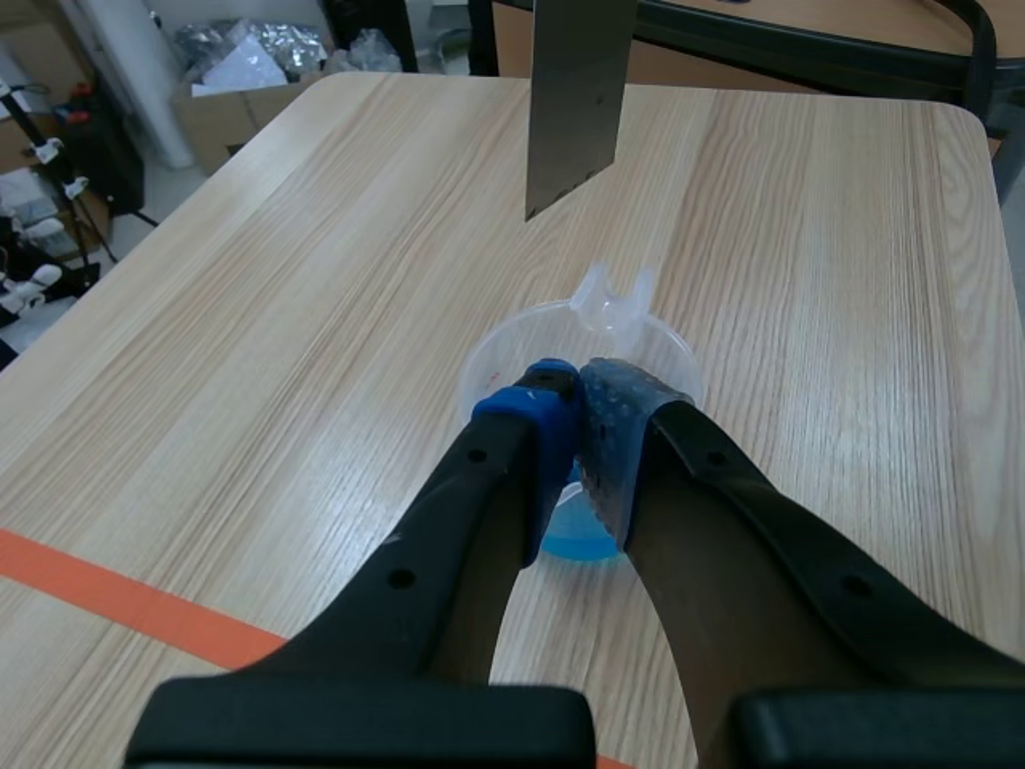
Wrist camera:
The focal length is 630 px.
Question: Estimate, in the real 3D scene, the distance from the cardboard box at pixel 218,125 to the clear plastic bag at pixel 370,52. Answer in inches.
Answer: Estimated: 22.7in.

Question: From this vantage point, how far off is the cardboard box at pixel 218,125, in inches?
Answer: That's 77.1in.

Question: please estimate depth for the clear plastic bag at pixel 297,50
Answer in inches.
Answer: 82.4in or so.

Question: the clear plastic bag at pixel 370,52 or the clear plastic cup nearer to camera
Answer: The closer one is the clear plastic cup.

